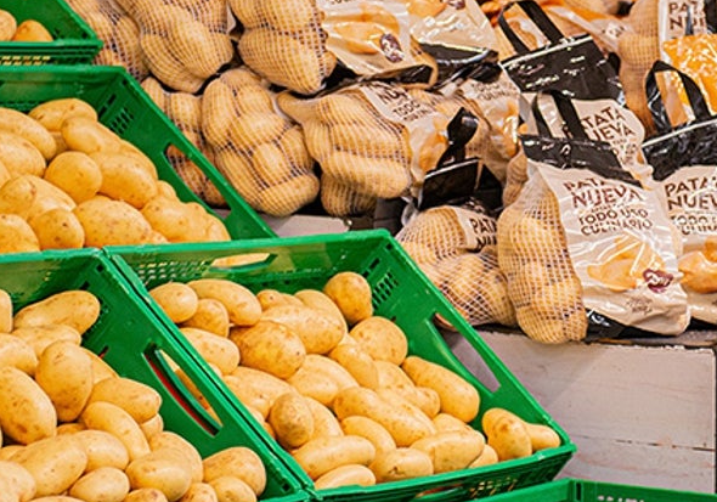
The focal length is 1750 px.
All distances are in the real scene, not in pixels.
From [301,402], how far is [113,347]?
298 mm

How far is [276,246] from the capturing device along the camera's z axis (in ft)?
9.76

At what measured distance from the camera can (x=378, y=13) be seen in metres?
3.52

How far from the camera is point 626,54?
357cm

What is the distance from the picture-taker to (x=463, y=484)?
2715mm

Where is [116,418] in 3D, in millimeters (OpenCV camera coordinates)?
(-337, 233, 2432)

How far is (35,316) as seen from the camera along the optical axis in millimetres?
2593

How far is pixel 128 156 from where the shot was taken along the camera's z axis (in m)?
3.18

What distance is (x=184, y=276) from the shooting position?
2.90 m

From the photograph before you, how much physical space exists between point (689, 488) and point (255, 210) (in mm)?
1026

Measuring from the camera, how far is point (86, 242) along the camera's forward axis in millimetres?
2998

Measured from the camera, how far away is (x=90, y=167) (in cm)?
308

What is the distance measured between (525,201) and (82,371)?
0.98 metres

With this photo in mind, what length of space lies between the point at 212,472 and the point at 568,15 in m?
1.85

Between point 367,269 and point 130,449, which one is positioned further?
point 367,269

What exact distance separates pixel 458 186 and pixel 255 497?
112 centimetres

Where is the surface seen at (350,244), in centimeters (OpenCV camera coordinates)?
(-1, -1, 312)

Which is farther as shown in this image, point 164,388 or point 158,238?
point 158,238

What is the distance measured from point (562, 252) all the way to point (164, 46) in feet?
3.23

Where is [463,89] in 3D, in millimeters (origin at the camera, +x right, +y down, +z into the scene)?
(210, -323, 3493)

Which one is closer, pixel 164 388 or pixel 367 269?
pixel 164 388
